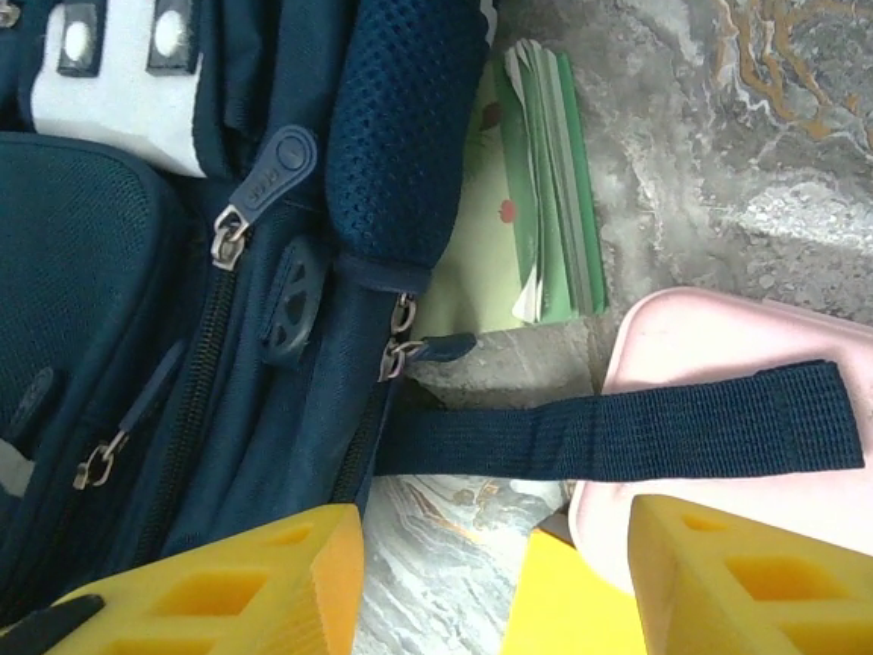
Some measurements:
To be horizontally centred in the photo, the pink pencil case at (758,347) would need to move left.
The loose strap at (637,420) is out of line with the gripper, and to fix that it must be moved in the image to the left.
